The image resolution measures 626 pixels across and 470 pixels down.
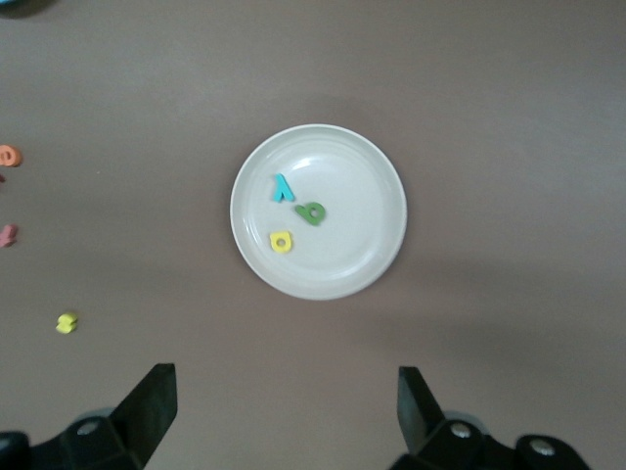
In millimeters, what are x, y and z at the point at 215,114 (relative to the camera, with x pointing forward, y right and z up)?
(440, -116, 143)

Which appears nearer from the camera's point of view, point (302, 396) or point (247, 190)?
point (247, 190)

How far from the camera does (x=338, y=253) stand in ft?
1.479

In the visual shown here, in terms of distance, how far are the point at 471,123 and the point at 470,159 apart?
0.038m

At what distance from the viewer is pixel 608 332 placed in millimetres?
448

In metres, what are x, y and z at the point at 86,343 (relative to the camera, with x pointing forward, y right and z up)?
(0.512, -0.312, -0.146)

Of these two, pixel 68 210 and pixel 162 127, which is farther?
pixel 68 210

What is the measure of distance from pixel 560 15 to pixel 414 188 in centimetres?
23.0

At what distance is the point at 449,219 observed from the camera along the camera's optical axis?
1.442 feet

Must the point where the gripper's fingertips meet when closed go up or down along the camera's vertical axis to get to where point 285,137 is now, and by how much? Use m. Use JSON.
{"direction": "up", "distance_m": 0.169}

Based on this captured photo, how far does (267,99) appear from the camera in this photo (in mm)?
432

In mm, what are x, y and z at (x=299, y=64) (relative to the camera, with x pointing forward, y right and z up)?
(422, -18, 193)

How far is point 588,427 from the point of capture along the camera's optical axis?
470 millimetres

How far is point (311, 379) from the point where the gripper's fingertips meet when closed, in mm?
352

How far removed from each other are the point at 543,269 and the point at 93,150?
1.832 ft

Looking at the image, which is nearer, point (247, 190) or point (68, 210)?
point (247, 190)

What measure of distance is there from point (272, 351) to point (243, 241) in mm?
151

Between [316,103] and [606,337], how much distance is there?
0.442m

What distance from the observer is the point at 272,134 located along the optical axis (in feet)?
1.440

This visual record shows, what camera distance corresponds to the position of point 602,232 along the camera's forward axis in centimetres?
42.8

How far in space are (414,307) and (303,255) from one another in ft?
0.491

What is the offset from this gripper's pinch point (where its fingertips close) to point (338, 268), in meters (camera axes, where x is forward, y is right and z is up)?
(0.289, 0.039, 0.021)

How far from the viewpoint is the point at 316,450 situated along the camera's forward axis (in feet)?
1.677

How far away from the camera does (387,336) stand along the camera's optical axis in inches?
18.58

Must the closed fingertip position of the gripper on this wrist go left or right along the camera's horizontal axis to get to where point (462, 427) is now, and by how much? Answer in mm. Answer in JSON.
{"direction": "right", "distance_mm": 51}
